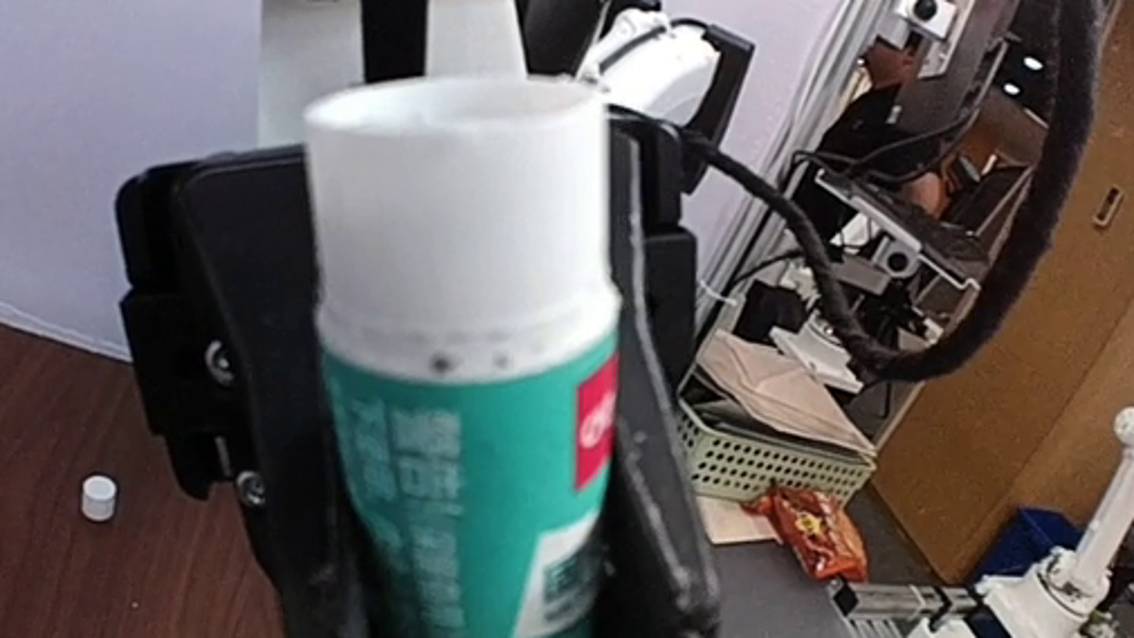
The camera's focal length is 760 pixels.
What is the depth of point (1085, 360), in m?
2.00
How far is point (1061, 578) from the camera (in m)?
0.71
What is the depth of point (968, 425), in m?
2.41
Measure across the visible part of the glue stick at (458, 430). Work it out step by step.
Physical size ~ 2.1 cm
Endpoints: (340, 437), (611, 421)
Size in pixels = sqrt((611 - 340)**2 + (437 - 421)**2) = 271 px
